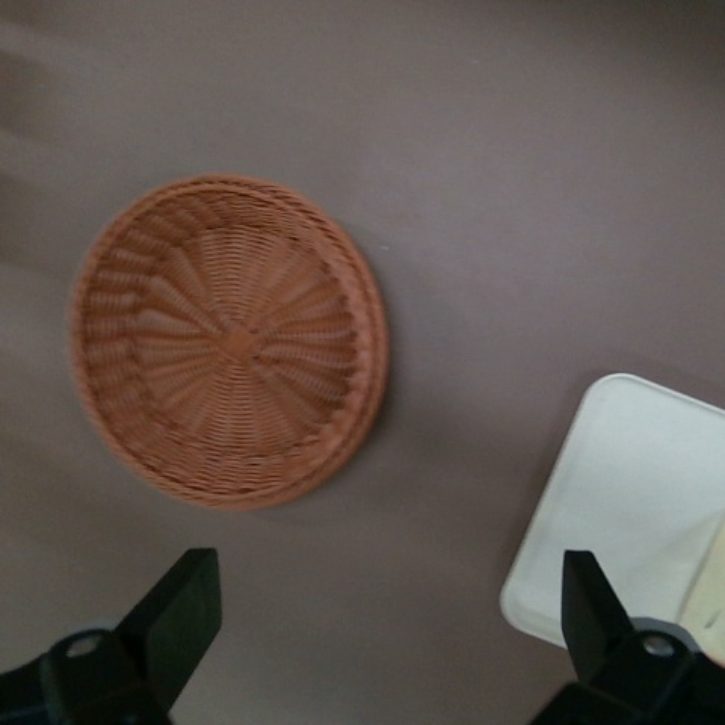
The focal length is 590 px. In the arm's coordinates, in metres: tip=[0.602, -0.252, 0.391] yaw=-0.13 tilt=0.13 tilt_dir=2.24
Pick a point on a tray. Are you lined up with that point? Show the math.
Tray: pixel (632, 485)
Spot straight below the gripper: (463, 395)
Gap right in the picture ≈ 0.156 m
Gap up in the picture ≈ -0.084 m
Picture right, in the arm's axes = (cos(yaw), sin(yaw)) = (cos(-0.13), sin(-0.13)) = (0.992, -0.130)
Picture up, in the arm's axes = (-sin(yaw), cos(yaw)) = (0.130, 0.992)
Move = gap right × picture right + gap up × picture up = 0.156 × (0.992, -0.130) + (-0.084) × (0.130, 0.992) = (0.144, -0.104) m
Goal = tip + move = (0.602, -0.252) + (0.144, -0.104) = (0.746, -0.356) m
Length of the move = √(0.144² + (-0.104)²) = 0.178 m
Lined up (within 0.02 m)? 0.178 ≥ 0.02, so no
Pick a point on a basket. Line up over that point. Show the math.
Basket: pixel (228, 336)
Spot straight below the gripper: (463, 395)
Gap right in the picture ≈ -0.219 m
Gap up in the picture ≈ 0.058 m
Picture right, in the arm's axes = (cos(yaw), sin(yaw)) = (cos(-0.13), sin(-0.13)) = (0.992, -0.130)
Picture up, in the arm's axes = (-sin(yaw), cos(yaw)) = (0.130, 0.992)
Move = gap right × picture right + gap up × picture up = -0.219 × (0.992, -0.130) + 0.058 × (0.130, 0.992) = (-0.210, 0.086) m
Goal = tip + move = (0.602, -0.252) + (-0.210, 0.086) = (0.392, -0.166) m
Length of the move = √((-0.210)² + 0.086²) = 0.227 m
Lined up before the move (within 0.02 m)? 0.227 ≥ 0.02, so no
